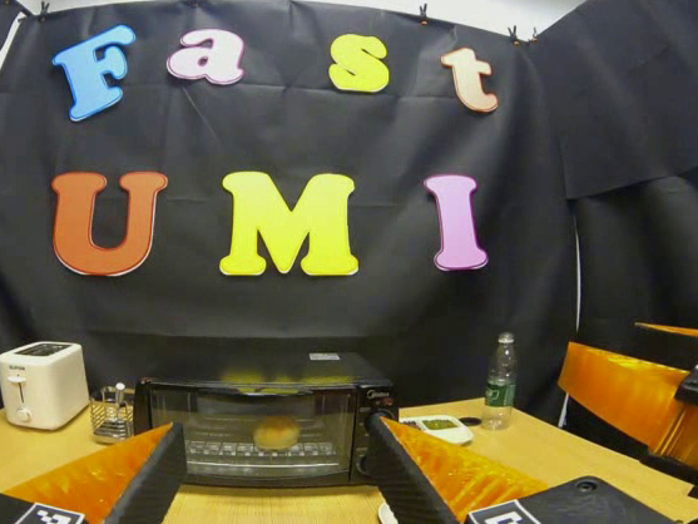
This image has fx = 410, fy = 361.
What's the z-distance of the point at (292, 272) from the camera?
About 0.945 m
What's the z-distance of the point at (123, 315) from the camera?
About 0.824 m
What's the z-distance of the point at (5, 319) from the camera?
About 0.726 m
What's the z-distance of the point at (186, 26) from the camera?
About 0.946 m
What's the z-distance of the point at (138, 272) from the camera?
About 0.848 m
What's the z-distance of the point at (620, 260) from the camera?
About 0.973 m
